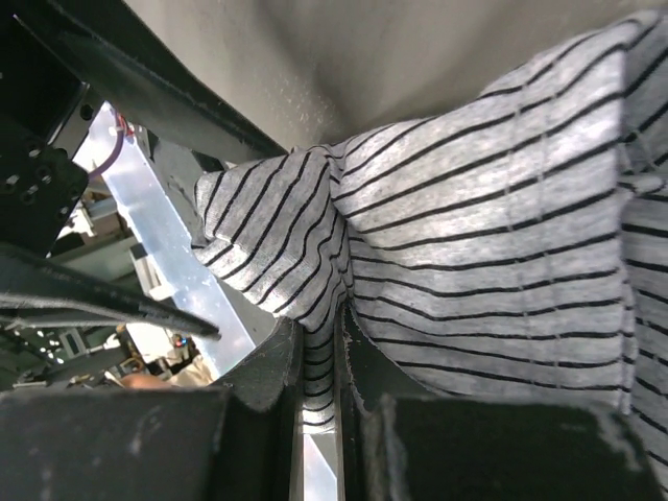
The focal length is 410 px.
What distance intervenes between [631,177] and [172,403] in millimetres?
71

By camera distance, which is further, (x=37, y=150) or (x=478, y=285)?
(x=37, y=150)

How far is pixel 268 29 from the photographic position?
0.480 ft

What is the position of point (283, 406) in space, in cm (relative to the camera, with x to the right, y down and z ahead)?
(-0.8, 2.5, 6.6)

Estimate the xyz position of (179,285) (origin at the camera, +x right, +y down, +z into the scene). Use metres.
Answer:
(-0.223, 0.045, 0.588)

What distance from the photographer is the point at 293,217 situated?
0.115m

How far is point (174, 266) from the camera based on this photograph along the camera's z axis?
1.799 feet

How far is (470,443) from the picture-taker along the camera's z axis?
0.032m

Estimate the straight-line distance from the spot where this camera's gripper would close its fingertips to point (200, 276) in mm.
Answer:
313

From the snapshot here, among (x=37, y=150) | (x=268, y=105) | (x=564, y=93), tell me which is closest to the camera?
(x=564, y=93)

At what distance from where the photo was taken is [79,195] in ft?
0.530

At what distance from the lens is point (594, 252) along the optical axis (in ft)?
0.227

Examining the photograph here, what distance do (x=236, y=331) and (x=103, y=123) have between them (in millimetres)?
346

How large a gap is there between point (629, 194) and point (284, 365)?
0.229 ft

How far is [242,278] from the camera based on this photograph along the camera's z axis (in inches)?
4.72

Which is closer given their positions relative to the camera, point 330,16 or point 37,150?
point 330,16

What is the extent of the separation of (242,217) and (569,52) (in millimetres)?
81

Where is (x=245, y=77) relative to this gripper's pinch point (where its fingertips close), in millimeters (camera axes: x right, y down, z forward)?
(-35, -97, 28)

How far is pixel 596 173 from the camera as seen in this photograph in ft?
0.206

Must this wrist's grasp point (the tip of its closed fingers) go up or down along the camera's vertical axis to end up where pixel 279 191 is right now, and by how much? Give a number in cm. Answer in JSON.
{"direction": "up", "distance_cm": 3.7}

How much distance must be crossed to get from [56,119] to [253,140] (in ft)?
0.276

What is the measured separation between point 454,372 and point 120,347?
106.5cm

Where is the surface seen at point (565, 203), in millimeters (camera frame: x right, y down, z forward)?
(39, -9, 68)

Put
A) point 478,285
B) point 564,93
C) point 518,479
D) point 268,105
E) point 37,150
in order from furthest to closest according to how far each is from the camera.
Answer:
point 268,105 > point 37,150 > point 478,285 > point 564,93 > point 518,479

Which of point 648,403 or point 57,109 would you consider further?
point 57,109

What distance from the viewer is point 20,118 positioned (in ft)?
0.482

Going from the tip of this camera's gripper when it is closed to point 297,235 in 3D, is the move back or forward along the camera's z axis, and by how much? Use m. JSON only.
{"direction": "back", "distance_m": 0.034}
